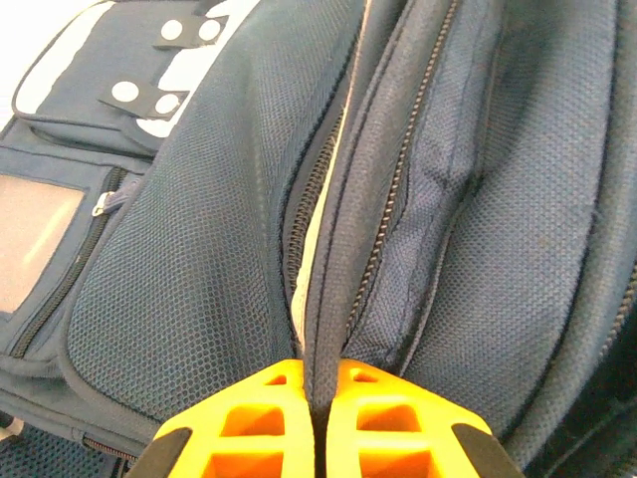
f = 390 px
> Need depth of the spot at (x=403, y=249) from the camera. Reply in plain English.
Close to 3.7 in.
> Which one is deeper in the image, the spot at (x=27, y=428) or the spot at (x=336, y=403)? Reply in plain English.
The spot at (x=27, y=428) is the farther one.
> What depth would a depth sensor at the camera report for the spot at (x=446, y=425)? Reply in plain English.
Its depth is about 2.4 in.
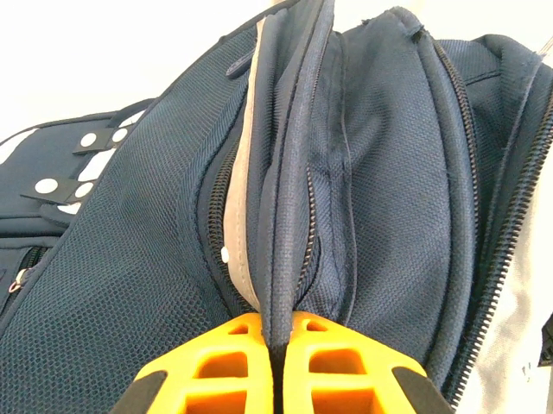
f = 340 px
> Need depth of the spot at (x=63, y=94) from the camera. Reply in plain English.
Close to 18.5 in.
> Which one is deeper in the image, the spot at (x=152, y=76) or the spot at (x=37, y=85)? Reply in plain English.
The spot at (x=152, y=76) is the farther one.
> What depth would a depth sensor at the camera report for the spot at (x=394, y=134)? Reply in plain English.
Its depth is about 4.4 in.
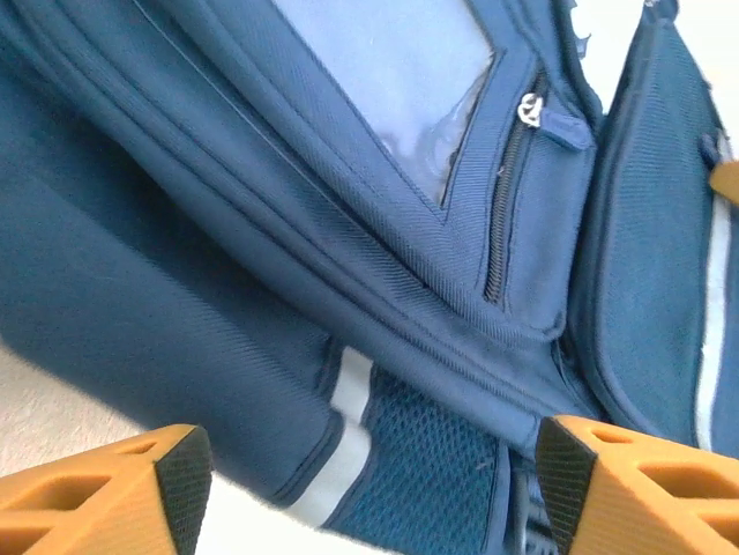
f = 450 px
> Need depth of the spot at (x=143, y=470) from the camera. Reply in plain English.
Close to 2.8 in.
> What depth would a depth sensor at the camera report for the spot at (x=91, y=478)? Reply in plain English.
Its depth is about 2.8 in.
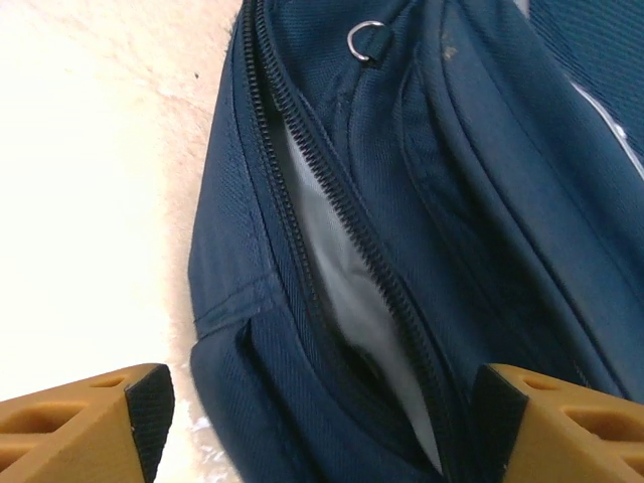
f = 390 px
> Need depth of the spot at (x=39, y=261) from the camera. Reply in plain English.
Close to 5.3 in.
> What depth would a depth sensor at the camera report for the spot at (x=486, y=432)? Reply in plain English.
Its depth is about 3.5 in.
